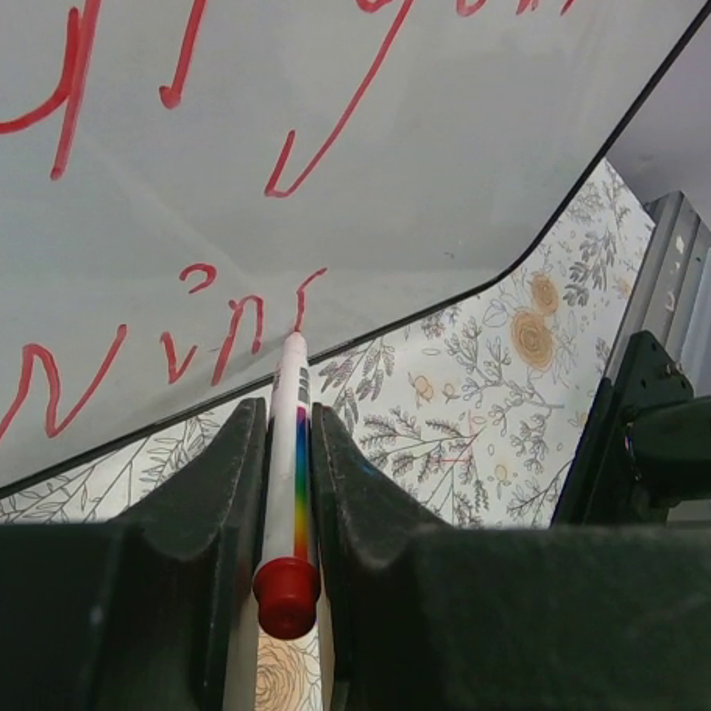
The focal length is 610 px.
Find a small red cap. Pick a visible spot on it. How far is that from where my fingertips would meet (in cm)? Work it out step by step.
Where the fingertips would meet: at (289, 416), depth ≈ 14.9 cm
Small red cap: at (287, 582), depth ≈ 8.7 cm
Forward = object depth - fingertip depth = 8.7 - 14.9 = -6.2 cm
Right of the fingertips ≈ 0.0 cm
Down from the fingertips ≈ 1.6 cm
Distance = √(forward² + right² + down²) = √((-6.2)² + 0.0² + 1.6²) = 6.4 cm
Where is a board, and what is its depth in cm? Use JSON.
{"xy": [94, 176], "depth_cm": 11.4}
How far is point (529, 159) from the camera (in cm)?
21.2
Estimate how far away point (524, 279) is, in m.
0.40
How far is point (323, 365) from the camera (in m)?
0.29
